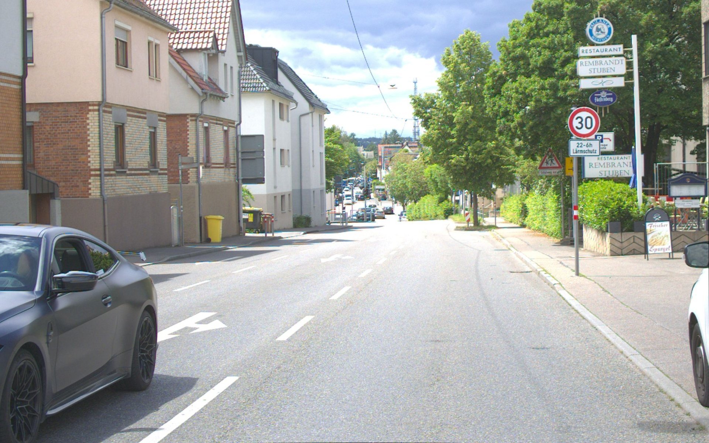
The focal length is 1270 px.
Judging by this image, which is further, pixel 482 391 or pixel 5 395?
pixel 482 391

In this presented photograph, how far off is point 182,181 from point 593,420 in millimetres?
41749

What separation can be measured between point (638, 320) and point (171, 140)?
98.2 ft

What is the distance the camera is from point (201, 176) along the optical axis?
49.9 metres

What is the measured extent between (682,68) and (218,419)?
32.9m

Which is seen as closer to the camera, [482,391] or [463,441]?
[463,441]

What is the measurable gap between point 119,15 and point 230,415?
2929 centimetres

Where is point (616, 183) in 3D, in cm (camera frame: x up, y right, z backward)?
(96, 766, -3673)

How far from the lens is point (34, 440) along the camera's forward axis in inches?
307

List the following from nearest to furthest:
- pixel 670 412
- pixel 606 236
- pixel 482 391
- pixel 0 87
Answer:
1. pixel 670 412
2. pixel 482 391
3. pixel 0 87
4. pixel 606 236

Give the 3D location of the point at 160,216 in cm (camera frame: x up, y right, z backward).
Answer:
(2, -635, -4193)

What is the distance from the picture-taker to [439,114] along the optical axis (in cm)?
7226

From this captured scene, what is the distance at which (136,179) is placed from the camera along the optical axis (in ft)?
129

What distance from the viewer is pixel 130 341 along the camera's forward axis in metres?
9.89

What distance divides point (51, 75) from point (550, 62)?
15.5 metres

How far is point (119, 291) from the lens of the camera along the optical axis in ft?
32.8

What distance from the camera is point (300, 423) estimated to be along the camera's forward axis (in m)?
9.30

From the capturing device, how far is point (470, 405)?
9.99m

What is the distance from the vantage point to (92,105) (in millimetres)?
36533

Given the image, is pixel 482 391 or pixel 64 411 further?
pixel 482 391

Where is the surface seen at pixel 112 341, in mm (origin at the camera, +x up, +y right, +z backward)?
(-929, -1802, -9492)

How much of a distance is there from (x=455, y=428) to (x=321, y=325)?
751cm

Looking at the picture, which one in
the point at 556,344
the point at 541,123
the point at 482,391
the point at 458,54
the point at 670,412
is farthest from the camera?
the point at 458,54
